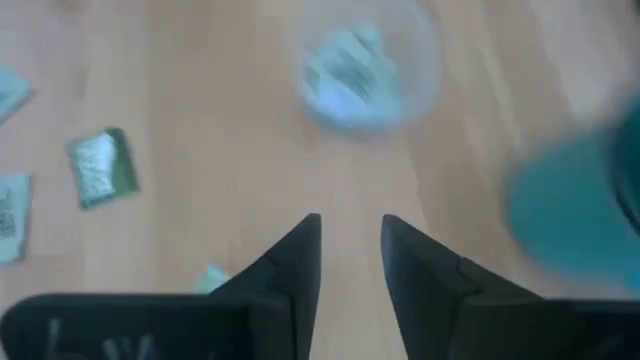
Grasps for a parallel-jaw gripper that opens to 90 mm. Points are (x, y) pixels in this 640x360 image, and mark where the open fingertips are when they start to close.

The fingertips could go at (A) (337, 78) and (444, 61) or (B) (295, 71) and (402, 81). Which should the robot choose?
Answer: B

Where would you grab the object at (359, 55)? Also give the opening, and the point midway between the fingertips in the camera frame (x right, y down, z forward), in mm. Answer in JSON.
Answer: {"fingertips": [[288, 86], [400, 73]], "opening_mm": 87, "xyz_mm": [20, -74, 244]}

